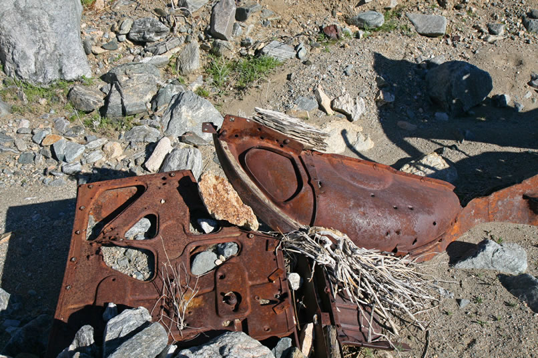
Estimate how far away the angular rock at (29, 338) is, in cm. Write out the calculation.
Opposite edges: (0, 352), (45, 352)
Real span ≈ 28.1 cm
Span in pixels = 45 − 0 = 45 px
Focal length ≈ 430 px
Distance from the camera = focal length × real span ÷ span in pixels = 430 × 28.1 ÷ 45 = 268.5 cm
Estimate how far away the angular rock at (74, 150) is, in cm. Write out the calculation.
Opposite edges: (64, 150), (85, 150)
Real span ≈ 21.7 cm
Span in pixels = 85 − 64 = 21 px
Distance from the camera = focal length × real span ÷ span in pixels = 430 × 21.7 ÷ 21 = 444.3 cm
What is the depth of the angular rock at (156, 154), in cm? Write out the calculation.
Opposite edges: (169, 138), (148, 171)
Real span ≈ 39.8 cm
Span in pixels = √((169 − 148)² + (171 − 138)²) = 39 px
Distance from the camera = focal length × real span ÷ span in pixels = 430 × 39.8 ÷ 39 = 438.8 cm
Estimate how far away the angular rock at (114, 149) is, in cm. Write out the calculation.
Opposite edges: (102, 149), (123, 149)
Real span ≈ 21.6 cm
Span in pixels = 123 − 102 = 21 px
Distance from the camera = focal length × real span ÷ span in pixels = 430 × 21.6 ÷ 21 = 442.3 cm
